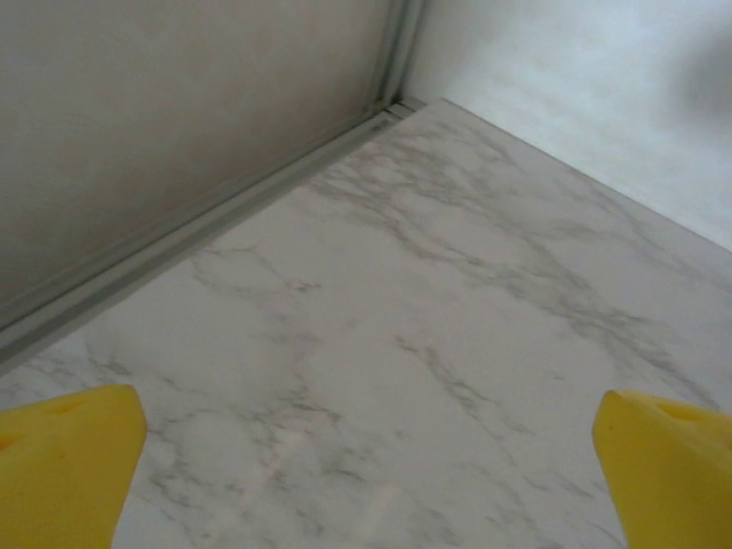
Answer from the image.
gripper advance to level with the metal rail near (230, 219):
246 mm
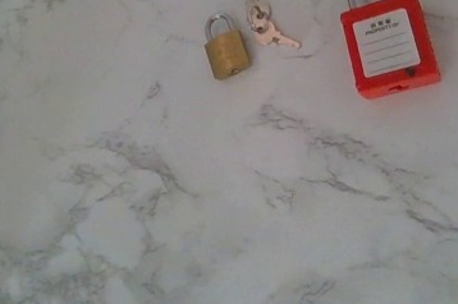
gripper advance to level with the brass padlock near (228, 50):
218 mm
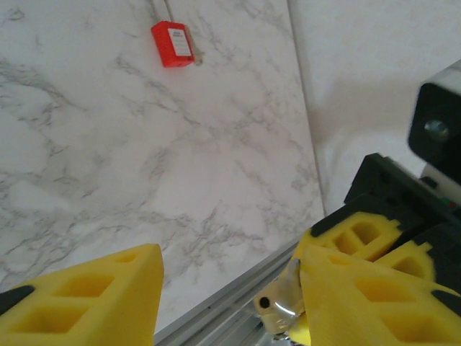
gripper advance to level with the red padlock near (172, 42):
273 mm
